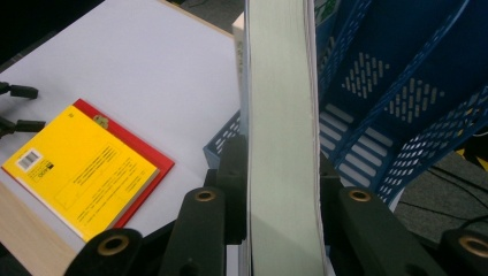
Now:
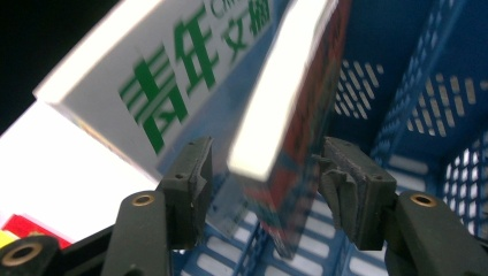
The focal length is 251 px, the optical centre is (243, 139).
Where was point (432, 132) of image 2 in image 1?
[403, 118]
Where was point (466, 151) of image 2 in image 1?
[418, 134]
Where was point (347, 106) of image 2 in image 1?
[355, 85]
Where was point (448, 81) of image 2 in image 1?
[424, 85]
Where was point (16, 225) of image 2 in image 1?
[82, 108]
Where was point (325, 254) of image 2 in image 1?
hidden
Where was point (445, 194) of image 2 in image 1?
[397, 158]
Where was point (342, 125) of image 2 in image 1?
[347, 99]
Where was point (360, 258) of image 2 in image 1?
hidden
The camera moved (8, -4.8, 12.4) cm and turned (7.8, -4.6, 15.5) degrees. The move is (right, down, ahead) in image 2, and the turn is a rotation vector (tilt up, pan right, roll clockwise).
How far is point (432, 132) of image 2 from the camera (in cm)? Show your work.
Match in image 1: (403, 118)
Lens distortion: small
Corrected for the turn = (403, 118) rotated by (-7.8, 4.6, -15.5) degrees = (423, 105)
Disparity in y = 105 − 132 = -27 px
Pixels from centre = 105 − 139 = -34 px
Depth = (focal length × move down − pixels from centre × move ahead) / disparity = (251 × (-4.8) − (-34) × 12.4) / (-27) = (-1204.8 − (-421.6)) / (-27) = -783.2 / (-27) = 29.0 cm
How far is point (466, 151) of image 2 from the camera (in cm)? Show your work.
Match in image 1: (418, 134)
Lens distortion: small
Corrected for the turn = (418, 134) rotated by (-7.8, 4.6, -15.5) degrees = (445, 116)
Disparity in y = 116 − 151 = -35 px
Pixels from centre = 116 − 139 = -23 px
Depth = (focal length × move down − pixels from centre × move ahead) / disparity = (251 × (-4.8) − (-23) × 12.4) / (-35) = (-1204.8 − (-285.2)) / (-35) = -919.6 / (-35) = 26.3 cm
